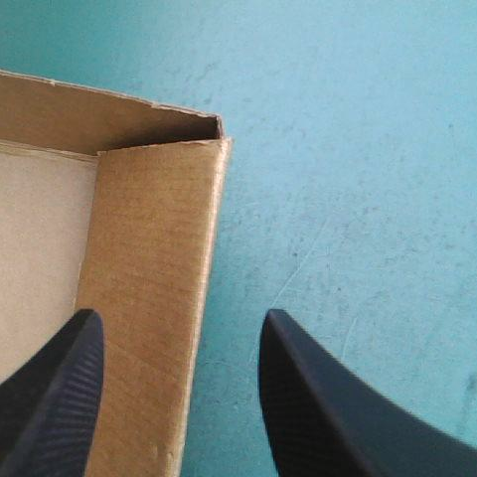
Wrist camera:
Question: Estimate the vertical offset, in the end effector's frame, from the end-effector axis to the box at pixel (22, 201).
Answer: down: 0.023 meters

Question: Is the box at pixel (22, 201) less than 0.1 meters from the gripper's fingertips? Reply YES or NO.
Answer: NO

